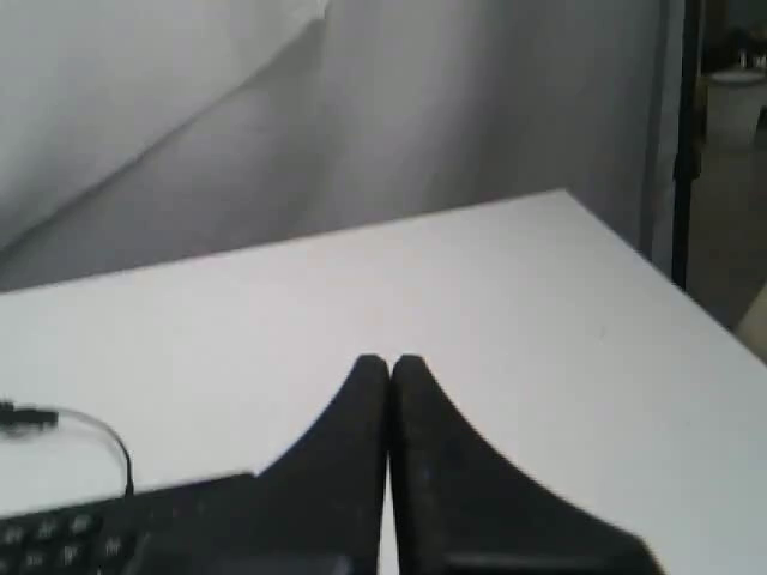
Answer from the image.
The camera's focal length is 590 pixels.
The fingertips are 20 cm off the table.
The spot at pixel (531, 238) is 0 cm above the table.
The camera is 29 cm above the table.
